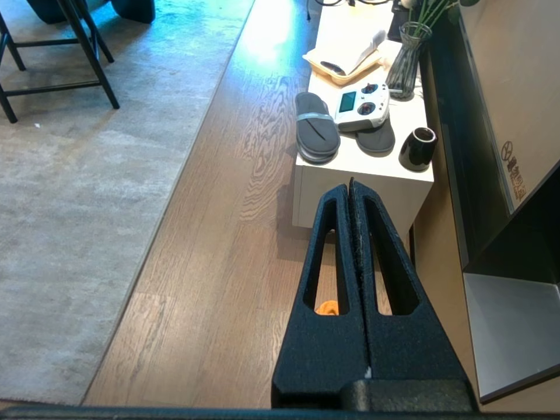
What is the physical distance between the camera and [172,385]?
1.065 metres

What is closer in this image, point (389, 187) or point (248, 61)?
point (389, 187)

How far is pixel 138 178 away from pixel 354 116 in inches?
35.31

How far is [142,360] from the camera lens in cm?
110.4

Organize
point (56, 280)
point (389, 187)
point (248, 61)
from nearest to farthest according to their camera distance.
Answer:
1. point (389, 187)
2. point (56, 280)
3. point (248, 61)

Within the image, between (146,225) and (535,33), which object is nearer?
(535,33)

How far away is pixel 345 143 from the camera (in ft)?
3.476

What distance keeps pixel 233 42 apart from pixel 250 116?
2.055 feet

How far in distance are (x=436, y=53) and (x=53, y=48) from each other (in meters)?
1.869

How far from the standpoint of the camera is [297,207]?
1.176 metres

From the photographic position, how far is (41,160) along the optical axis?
1552 mm

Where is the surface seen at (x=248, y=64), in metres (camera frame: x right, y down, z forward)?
(-0.166, -0.768, 1.978)

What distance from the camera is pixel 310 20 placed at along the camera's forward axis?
227.9 centimetres

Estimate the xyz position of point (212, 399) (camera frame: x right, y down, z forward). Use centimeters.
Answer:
(-18.7, 51.9, 103.9)

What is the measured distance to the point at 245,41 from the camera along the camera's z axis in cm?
210.4

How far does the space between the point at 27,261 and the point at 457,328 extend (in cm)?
132.2

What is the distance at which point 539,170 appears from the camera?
0.642 m

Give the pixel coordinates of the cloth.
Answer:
(327, 307)
